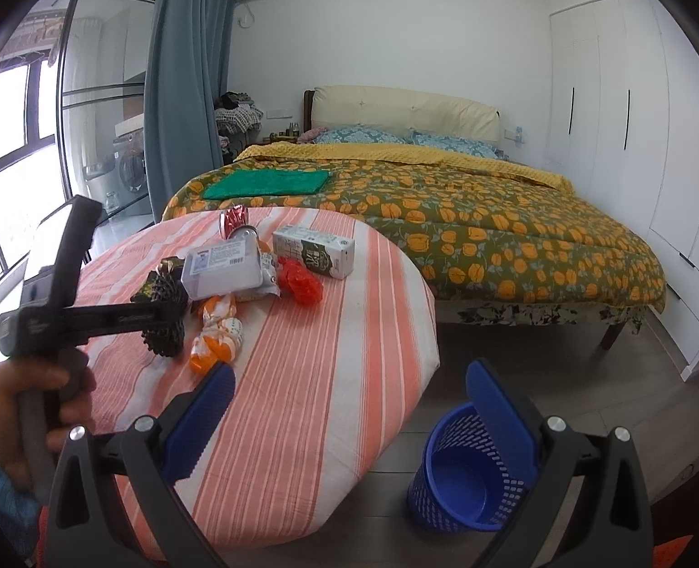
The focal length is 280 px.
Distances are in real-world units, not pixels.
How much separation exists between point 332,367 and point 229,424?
107mm

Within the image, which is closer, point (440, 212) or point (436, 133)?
point (440, 212)

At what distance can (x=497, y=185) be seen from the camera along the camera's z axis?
0.96 m

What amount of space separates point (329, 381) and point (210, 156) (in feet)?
7.07

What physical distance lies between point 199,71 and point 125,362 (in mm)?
2200

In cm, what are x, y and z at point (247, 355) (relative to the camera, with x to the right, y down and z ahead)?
(-10.1, 7.0, 25.7)

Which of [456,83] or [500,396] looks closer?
[500,396]

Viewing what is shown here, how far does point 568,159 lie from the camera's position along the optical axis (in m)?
1.74

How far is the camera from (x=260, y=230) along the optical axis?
510 mm

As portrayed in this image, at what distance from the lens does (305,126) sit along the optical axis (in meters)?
2.21

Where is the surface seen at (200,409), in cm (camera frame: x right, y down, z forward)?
(-5.1, 4.2, 7.8)

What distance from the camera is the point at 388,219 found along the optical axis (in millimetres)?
625

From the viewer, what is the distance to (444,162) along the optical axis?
3.960 ft

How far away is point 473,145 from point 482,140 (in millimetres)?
228

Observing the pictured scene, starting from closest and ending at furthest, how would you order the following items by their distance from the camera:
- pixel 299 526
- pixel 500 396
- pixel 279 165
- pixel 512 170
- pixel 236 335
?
pixel 500 396 < pixel 299 526 < pixel 236 335 < pixel 279 165 < pixel 512 170

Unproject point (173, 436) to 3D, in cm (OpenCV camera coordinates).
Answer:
(-5.2, 4.4, 6.0)

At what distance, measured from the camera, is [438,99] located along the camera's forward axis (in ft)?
6.31

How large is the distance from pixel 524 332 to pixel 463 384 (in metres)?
0.40

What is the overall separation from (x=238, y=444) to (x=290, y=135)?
2.64m

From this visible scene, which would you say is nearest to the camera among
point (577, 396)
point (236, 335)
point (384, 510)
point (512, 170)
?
point (236, 335)

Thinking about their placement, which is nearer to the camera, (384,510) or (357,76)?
(384,510)

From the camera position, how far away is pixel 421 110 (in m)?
1.97

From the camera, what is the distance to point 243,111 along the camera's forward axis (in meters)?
1.97
